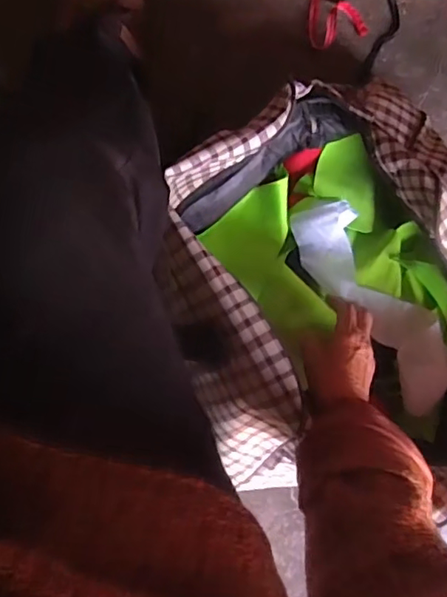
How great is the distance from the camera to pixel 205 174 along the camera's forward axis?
0.556 meters

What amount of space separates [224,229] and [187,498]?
38.2 centimetres

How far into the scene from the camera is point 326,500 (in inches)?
17.53

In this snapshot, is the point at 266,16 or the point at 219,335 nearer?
the point at 219,335

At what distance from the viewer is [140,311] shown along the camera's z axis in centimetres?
31.5

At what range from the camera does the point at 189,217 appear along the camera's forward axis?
23.64 inches

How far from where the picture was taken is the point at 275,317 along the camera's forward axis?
65.9cm

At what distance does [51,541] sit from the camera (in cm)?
28.7

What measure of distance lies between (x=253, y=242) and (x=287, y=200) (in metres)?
0.063

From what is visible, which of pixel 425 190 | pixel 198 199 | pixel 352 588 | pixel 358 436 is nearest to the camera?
pixel 352 588

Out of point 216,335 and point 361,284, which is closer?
point 216,335

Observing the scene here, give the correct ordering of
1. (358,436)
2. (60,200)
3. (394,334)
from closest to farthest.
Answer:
1. (60,200)
2. (358,436)
3. (394,334)

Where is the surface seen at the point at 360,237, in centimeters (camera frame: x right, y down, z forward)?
(16.6, -7.4, 66.7)

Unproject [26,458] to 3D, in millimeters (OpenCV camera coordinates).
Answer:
(-96, 78, 287)

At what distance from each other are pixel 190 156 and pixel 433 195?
0.752 feet

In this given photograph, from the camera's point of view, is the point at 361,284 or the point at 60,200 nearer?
the point at 60,200

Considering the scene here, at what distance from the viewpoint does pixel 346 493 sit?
432mm

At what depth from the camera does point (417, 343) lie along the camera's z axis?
2.072ft

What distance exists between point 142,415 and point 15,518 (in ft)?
0.252

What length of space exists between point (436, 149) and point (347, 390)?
276mm

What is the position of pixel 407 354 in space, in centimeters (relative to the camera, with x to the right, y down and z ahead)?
(21.0, 6.4, 63.7)

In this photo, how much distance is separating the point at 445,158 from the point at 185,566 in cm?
45.8

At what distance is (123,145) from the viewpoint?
0.341 meters
